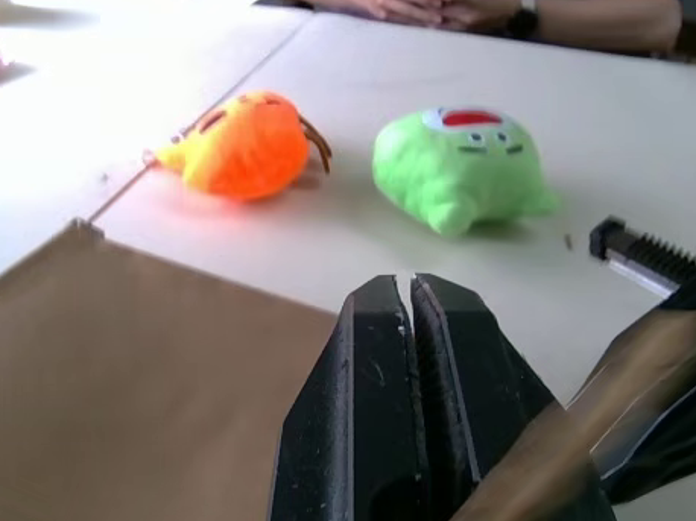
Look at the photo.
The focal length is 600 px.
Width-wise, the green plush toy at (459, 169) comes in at 9 cm.
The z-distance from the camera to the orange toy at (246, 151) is 32 cm.
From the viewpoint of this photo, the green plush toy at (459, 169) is 30 cm away.
